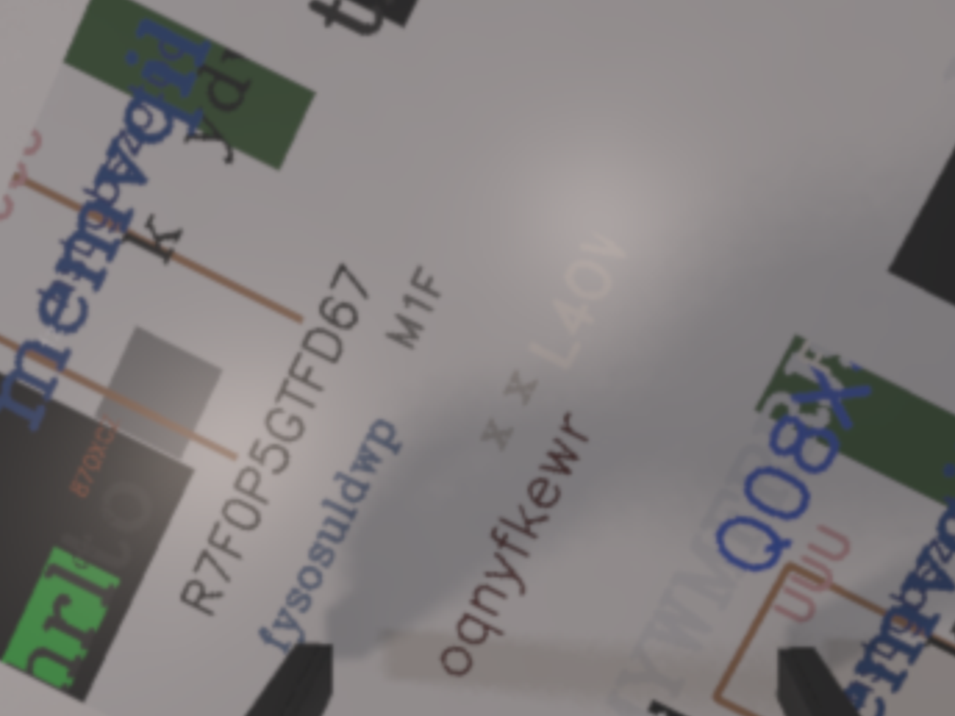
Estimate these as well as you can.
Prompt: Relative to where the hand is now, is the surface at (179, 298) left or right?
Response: left

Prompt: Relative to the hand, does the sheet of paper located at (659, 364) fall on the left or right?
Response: right

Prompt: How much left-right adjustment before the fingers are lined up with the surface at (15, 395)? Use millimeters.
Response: left: 111

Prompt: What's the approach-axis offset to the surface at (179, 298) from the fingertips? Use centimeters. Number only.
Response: 0.6

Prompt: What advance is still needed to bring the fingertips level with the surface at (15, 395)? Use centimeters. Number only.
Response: 0.7

